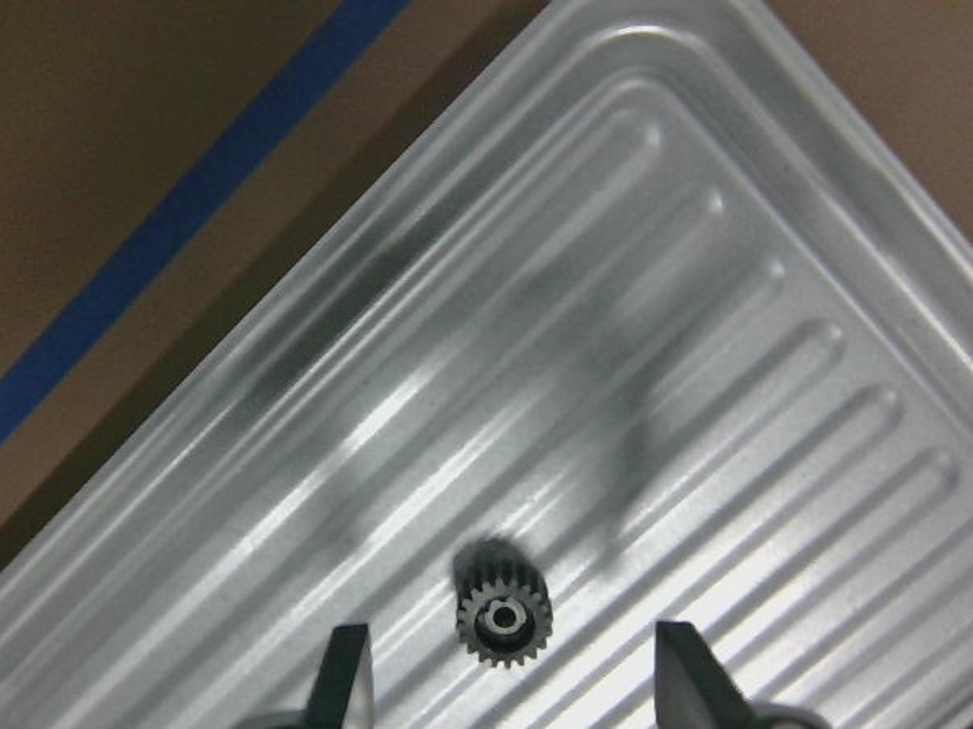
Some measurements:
### What lateral offset separates the ridged silver tray @ column 713, row 246 from the gripper's fingertips? (Unit: mm) No need to be exact. Format: JSON Use signs: + is right.
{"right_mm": 44}

### Along the viewing direction, how far away is the ridged silver tray @ column 713, row 246? (Unit: mm) No need to be exact. Format: JSON
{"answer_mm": 165}

